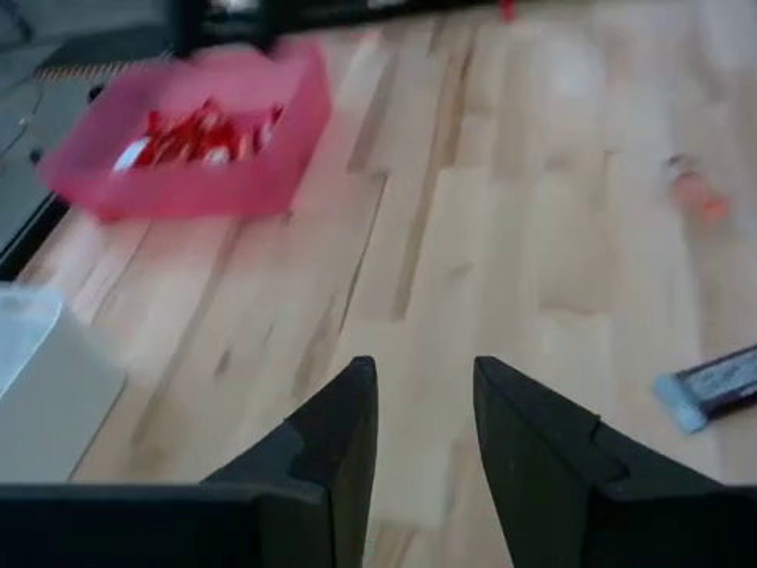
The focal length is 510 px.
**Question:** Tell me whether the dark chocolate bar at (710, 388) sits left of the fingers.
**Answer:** No.

